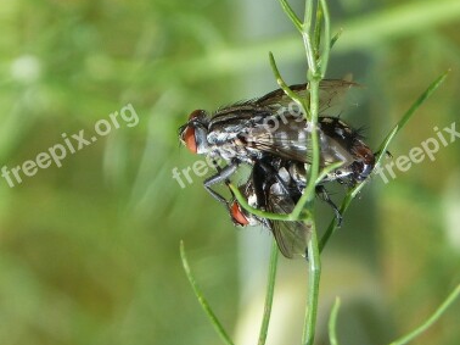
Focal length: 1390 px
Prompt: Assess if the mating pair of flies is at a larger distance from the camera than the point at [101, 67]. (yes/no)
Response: no

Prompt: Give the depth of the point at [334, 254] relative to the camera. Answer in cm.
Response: approximately 9.3 centimeters

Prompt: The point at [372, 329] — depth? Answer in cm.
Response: approximately 8.7 centimeters

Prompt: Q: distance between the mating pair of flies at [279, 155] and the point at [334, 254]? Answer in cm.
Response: approximately 1.4 centimeters

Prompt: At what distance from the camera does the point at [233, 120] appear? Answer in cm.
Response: approximately 8.5 centimeters

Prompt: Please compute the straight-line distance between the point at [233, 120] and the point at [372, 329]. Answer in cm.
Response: approximately 1.6 centimeters

